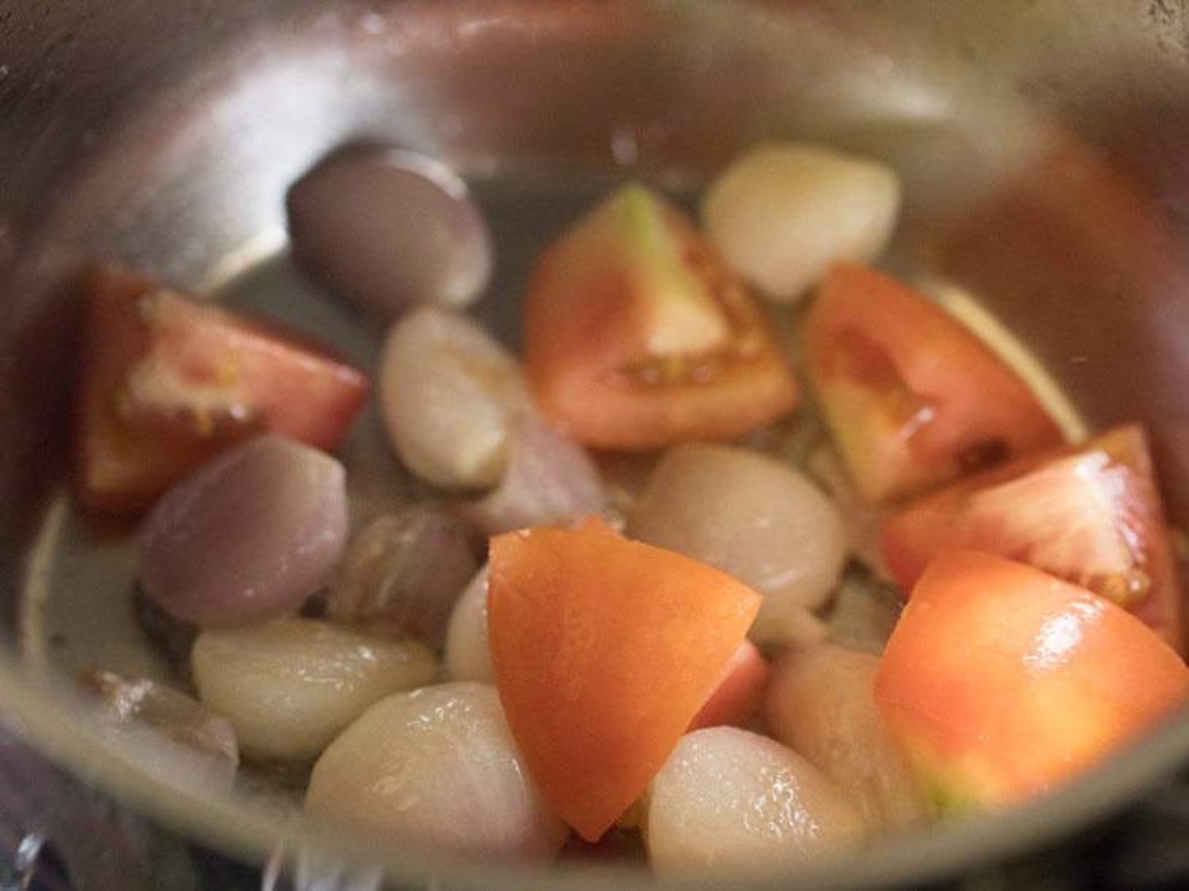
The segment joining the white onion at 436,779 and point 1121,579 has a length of 102 mm.
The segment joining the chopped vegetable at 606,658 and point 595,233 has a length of 97 mm.
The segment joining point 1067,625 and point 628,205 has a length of 108 mm.
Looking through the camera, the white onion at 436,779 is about 277 mm away.
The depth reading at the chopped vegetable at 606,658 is 282 mm.
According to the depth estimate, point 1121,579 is 310 mm from the camera.
